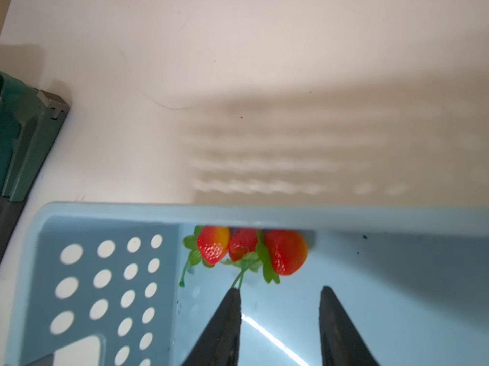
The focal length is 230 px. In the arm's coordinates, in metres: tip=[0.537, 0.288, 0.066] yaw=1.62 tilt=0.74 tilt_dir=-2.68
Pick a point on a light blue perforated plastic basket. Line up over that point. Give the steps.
Light blue perforated plastic basket: at (464, 290)
Where the gripper would land: (298, 278)
Gap right in the picture ≈ 0.083 m
Gap up in the picture ≈ 0.002 m
Picture right, in the arm's axes = (cos(yaw), sin(yaw)) = (cos(1.62), sin(1.62)) = (-0.049, 0.999)
Picture up, in the arm's axes = (-sin(yaw), cos(yaw)) = (-0.999, -0.049)
Move = gap right * picture right + gap up * picture up = 0.083 * (-0.049, 0.999) + 0.002 * (-0.999, -0.049) = (-0.006, 0.083) m
Target = tip + move = (0.537, 0.288) + (-0.006, 0.083) = (0.531, 0.371) m
Length of the move = sqrt((-0.006)^2 + 0.083^2) = 0.083 m
Lined up before moving (within 0.02 m)? 0.083 >= 0.02, so no
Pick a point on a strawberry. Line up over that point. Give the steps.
Strawberry: at (286, 246)
Where the gripper would land: (298, 278)
Gap right in the picture ≈ -0.003 m
Gap up in the picture ≈ 0.020 m
Picture right, in the arm's axes = (cos(yaw), sin(yaw)) = (cos(1.62), sin(1.62)) = (-0.049, 0.999)
Picture up, in the arm's axes = (-sin(yaw), cos(yaw)) = (-0.999, -0.049)
Move = gap right * picture right + gap up * picture up = -0.003 * (-0.049, 0.999) + 0.020 * (-0.999, -0.049) = (-0.020, -0.004) m
Target = tip + move = (0.537, 0.288) + (-0.020, -0.004) = (0.517, 0.284) m
Length of the move = sqrt((-0.020)^2 + (-0.004)^2) = 0.02040 m
Lined up before moving (within 0.02 m)? 0.02040 >= 0.02, so no
